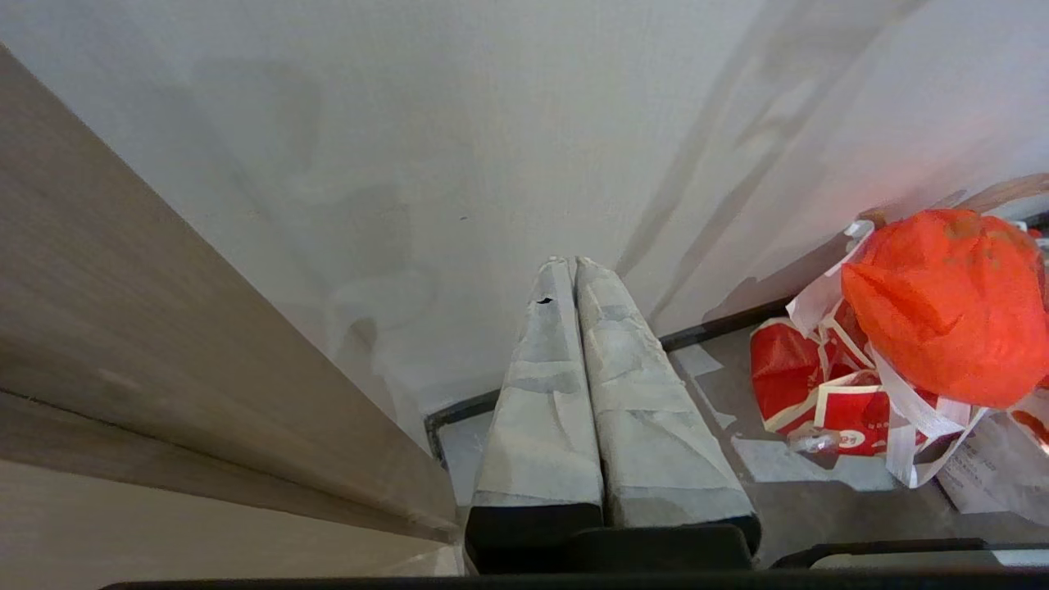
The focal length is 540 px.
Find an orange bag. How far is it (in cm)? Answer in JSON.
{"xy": [945, 279], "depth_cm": 47.1}
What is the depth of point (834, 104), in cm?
37.9
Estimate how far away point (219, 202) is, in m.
0.28
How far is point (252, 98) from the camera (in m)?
0.23
